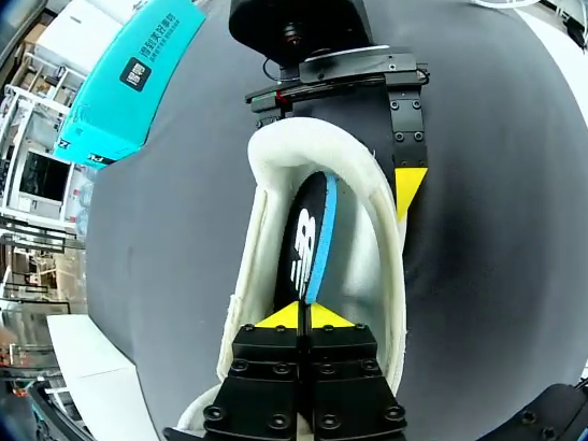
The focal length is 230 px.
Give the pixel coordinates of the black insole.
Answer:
[305, 235]

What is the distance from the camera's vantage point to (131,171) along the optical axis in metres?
0.327

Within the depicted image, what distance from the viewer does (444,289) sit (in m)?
0.139

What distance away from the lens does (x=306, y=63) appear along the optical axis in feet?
0.410

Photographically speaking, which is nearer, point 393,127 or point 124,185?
point 393,127

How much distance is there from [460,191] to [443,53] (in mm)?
165

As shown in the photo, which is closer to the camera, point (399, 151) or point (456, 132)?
point (399, 151)

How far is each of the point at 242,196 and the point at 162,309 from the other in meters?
0.190

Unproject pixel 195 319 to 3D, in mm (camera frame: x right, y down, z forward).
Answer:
(-114, 113, 224)

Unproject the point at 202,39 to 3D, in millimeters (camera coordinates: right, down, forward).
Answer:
(-199, -377, 335)

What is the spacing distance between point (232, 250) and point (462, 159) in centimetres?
22.5

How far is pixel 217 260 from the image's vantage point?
0.725 ft

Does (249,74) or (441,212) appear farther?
(249,74)

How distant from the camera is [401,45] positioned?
0.578ft

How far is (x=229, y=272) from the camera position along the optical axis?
214mm

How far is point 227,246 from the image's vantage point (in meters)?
0.218

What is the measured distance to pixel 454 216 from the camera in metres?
0.144

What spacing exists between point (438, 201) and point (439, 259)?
4.5 centimetres
